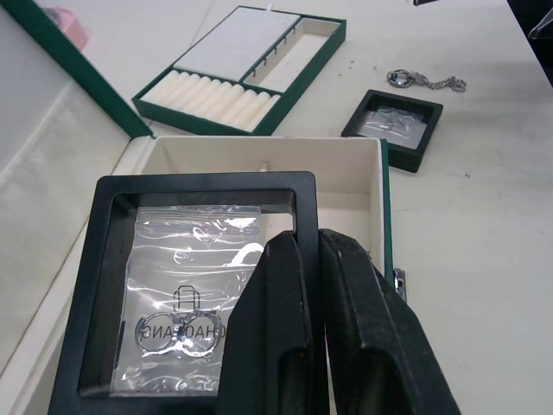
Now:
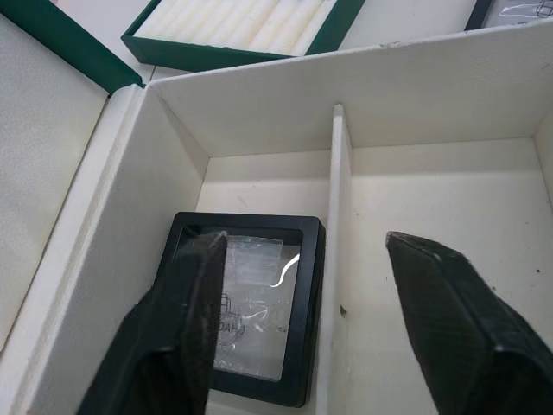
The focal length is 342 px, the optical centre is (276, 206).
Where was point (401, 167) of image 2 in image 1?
hidden
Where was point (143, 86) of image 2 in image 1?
[154, 138]
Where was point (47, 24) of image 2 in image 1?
[109, 99]
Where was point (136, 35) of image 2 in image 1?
[142, 98]
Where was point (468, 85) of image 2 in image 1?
[328, 161]
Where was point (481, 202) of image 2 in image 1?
[336, 224]
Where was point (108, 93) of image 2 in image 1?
[130, 138]
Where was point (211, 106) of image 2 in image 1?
[192, 155]
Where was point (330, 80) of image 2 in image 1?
[260, 150]
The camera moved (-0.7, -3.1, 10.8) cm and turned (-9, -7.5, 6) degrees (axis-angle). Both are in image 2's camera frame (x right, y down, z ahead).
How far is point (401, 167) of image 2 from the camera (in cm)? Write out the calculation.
In image 1: hidden, so can't triangulate
Estimated depth ≈ 15.4 cm
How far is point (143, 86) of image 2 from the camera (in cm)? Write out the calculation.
In image 1: (154, 138)
Lens distortion: small
Without the rotation = (154, 138) rotated by (9, 7.5, -6) degrees = (189, 95)
Shift in x = 189 - 143 = 46 px
Pixels from centre = 189 - 276 = -87 px
Depth = (focal length · move right - pixels from centre · move ahead) / shift = (342 · (-0.7) - (-87) · 10.8) / 46 = (-239.4 - (-939.6)) / 46 = 700.2 / 46 = 15.2 cm
